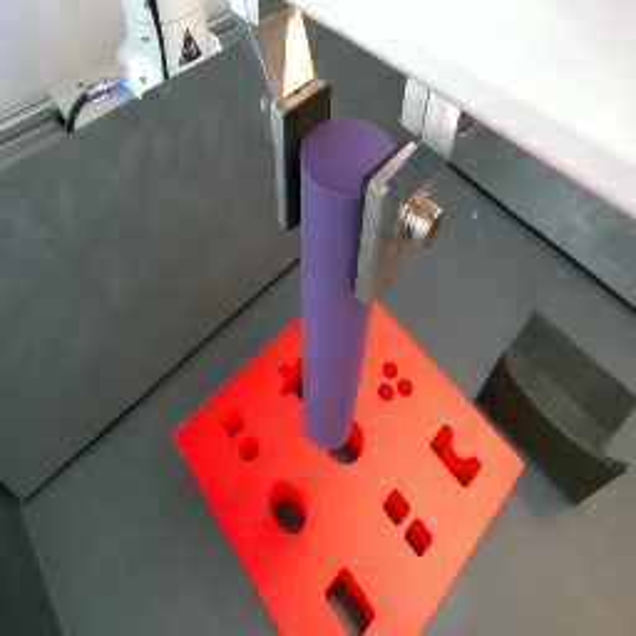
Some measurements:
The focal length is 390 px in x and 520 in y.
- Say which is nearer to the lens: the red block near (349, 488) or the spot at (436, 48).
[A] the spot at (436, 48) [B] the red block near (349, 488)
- [A]
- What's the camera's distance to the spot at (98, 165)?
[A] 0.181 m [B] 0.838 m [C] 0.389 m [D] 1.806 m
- [C]
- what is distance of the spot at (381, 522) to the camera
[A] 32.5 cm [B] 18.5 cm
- [A]
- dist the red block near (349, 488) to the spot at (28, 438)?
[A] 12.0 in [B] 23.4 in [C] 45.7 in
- [A]
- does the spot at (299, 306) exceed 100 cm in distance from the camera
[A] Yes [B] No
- [B]
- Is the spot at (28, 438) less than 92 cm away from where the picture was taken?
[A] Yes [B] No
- [A]
